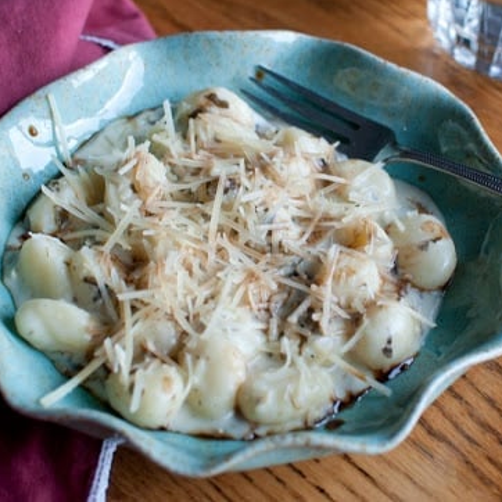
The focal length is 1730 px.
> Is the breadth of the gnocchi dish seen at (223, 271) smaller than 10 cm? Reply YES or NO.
NO
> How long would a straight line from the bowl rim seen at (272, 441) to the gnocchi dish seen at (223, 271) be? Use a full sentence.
The distance from the bowl rim seen at (272, 441) to the gnocchi dish seen at (223, 271) is 7.9 cm.
